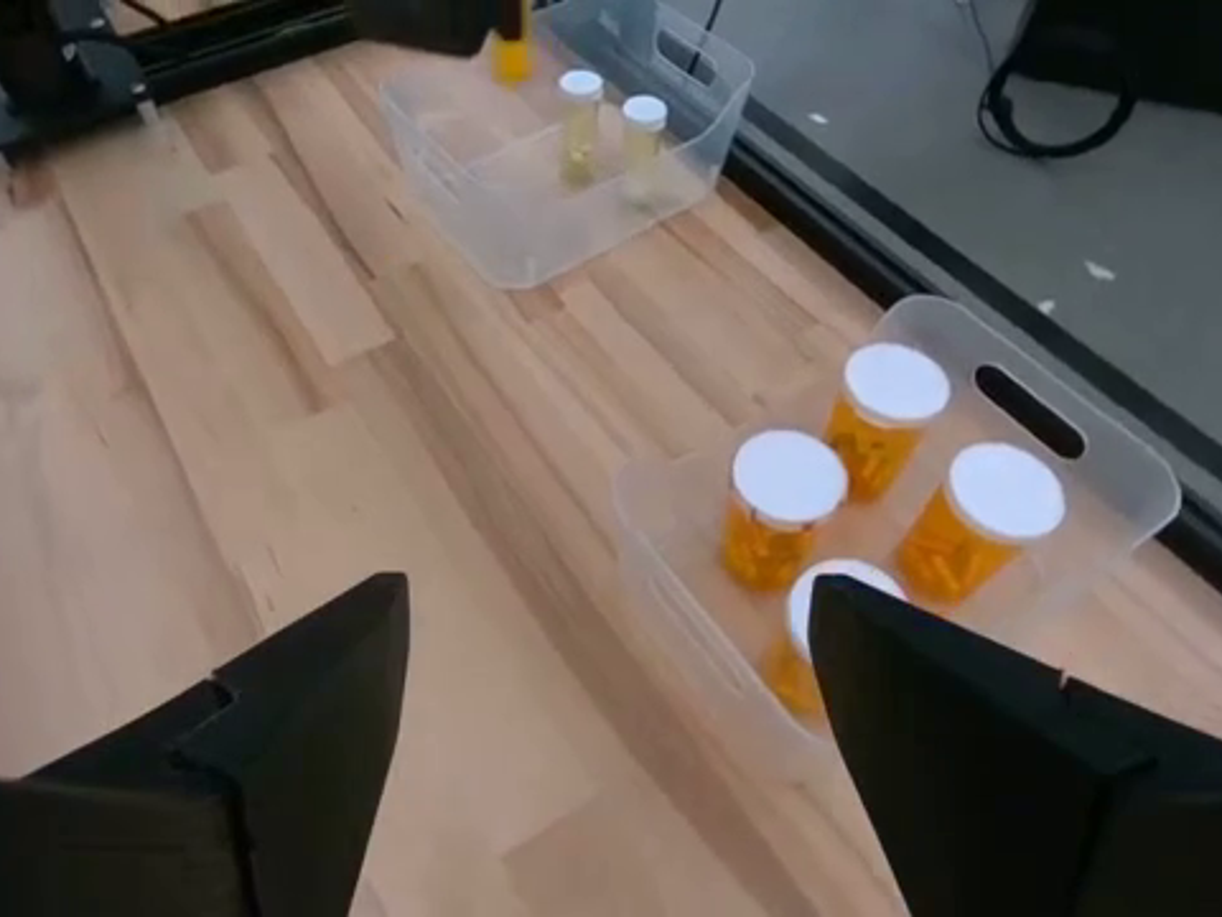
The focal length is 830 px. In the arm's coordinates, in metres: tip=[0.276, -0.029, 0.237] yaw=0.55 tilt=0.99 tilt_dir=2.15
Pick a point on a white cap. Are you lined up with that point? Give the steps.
White cap: at (1009, 500)
Where the gripper would land, going straight down: (600, 903)
Gap right in the image ≈ 0.167 m
Gap up in the image ≈ 0.133 m
Image right, in the arm's axes = (cos(yaw), sin(yaw)) = (cos(0.55), sin(0.55)) = (0.853, 0.523)
Image up, in the arm's axes = (-sin(yaw), cos(yaw)) = (-0.523, 0.853)
Move = gap right × image right + gap up × image up = 0.167 × (0.853, 0.523) + 0.133 × (-0.523, 0.853) = (0.073, 0.201) m
Target = tip + move = (0.276, -0.029) + (0.073, 0.201) = (0.349, 0.172) m
Length of the move = √(0.073² + 0.201²) = 0.214 m
Lined up (within 0.02 m)? 0.214 ≥ 0.02, so no
